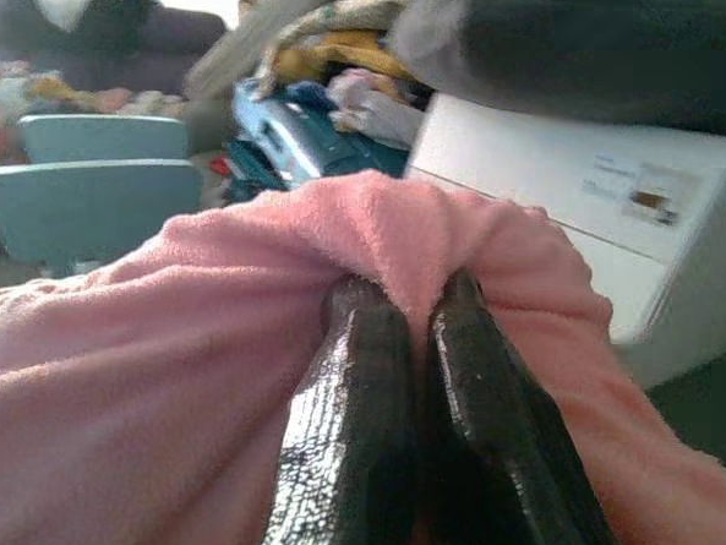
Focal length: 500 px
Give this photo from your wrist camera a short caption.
Gripper pinching pink fabric
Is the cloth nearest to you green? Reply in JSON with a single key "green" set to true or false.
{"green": false}
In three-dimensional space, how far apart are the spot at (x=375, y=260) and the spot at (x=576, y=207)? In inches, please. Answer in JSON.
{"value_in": 16.3}
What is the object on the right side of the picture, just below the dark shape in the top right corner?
A white box with a label
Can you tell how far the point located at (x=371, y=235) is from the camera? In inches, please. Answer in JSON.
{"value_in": 3.6}
